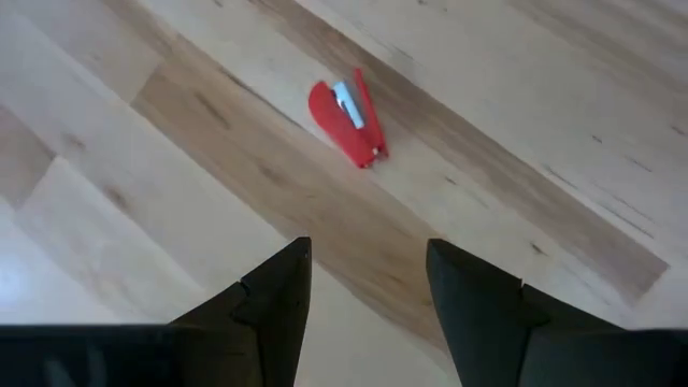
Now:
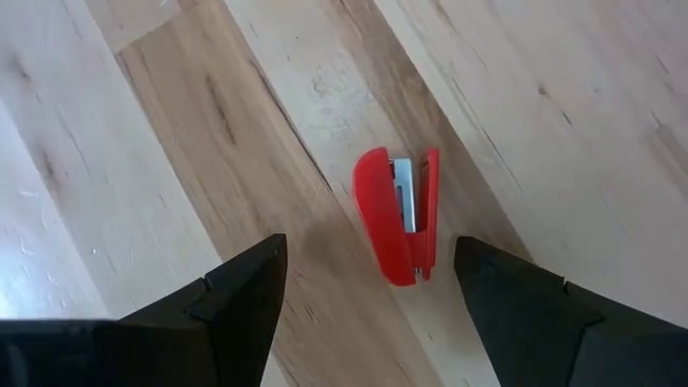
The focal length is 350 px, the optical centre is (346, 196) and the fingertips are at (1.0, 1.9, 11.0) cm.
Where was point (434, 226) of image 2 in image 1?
[375, 116]
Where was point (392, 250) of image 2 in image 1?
[353, 143]
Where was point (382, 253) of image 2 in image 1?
[347, 149]
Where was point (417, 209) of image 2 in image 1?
[359, 110]
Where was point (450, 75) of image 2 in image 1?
[356, 19]
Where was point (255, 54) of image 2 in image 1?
[220, 63]
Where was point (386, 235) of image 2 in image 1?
[346, 137]
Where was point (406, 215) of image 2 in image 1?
[353, 117]
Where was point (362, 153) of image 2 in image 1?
[310, 91]
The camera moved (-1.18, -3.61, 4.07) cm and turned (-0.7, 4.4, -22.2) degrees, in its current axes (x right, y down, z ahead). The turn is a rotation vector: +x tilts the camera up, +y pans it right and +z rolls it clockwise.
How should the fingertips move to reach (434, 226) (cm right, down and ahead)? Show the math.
Match in image 1: (375, 116)
Lens distortion: small
With the camera's turn undone = (375, 116) rotated by (0.7, -4.4, 22.2) degrees = (378, 124)
Disparity in y = 124 - 226 = -102 px
Pixels from centre = 124 - 196 = -72 px
Depth = (focal length * move down - pixels from centre * move ahead) / disparity = (350 * (-3.61) - (-72) * 4.07) / (-102) = (-1263.5 - (-293.04)) / (-102) = -970.46 / (-102) = 9.5 cm
Right of the camera = (x - centre x) * depth / focal length = (434 - 346) * 9.5 / 350 = 2.4 cm
Down from the camera = (y - centre y) * depth / focal length = (226 - 196) * 9.5 / 350 = 0.8 cm
Offset = (right, down, depth) - fingertips = (2.4, 0.8, 9.5) - (1.0, 1.9, 11.0) = (1.4, -1.1, -1.5) cm
Would the fingertips close on that exact spot? maybe
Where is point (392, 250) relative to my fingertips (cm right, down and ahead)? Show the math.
Match in image 1: (353, 143)
Lens distortion: small
With the camera's turn undone = (353, 143) rotated by (0.7, -4.4, 22.2) degrees = (347, 140)
Disparity in y = 140 - 250 = -110 px
Pixels from centre = 140 - 196 = -56 px
Depth = (focal length * move down - pixels from centre * move ahead) / disparity = (350 * (-3.61) - (-56) * 4.07) / (-110) = (-1263.5 - (-227.92)) / (-110) = -1035.58 / (-110) = 9.4 cm
Right of the camera = (x - centre x) * depth / focal length = (392 - 346) * 9.4 / 350 = 1.2 cm
Down from the camera = (y - centre y) * depth / focal length = (250 - 196) * 9.4 / 350 = 1.5 cm
Offset = (right, down, depth) - fingertips = (1.2, 1.5, 9.4) - (1.0, 1.9, 11.0) = (0.2, -0.4, -1.6) cm
Would the fingertips close on that exact spot? yes
